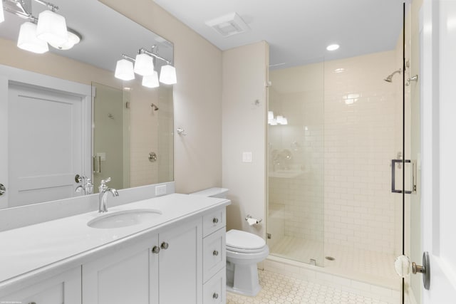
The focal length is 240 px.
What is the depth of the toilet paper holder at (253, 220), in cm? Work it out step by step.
Edges: (245, 217), (261, 223)
Actual span: about 18.2 cm
Apparent span = sqrt((261 - 245)^2 + (223 - 217)^2) = 17 px
Depth = focal length * actual span / apparent span = 240 * 18.2 / 17 = 256.9 cm
